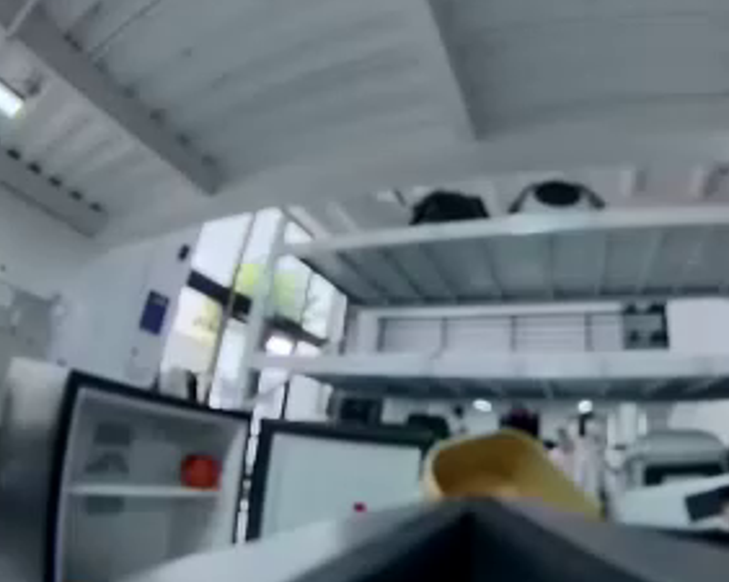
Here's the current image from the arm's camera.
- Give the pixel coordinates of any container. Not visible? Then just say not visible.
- <500, 466>
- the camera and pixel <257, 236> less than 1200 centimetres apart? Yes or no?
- Yes.
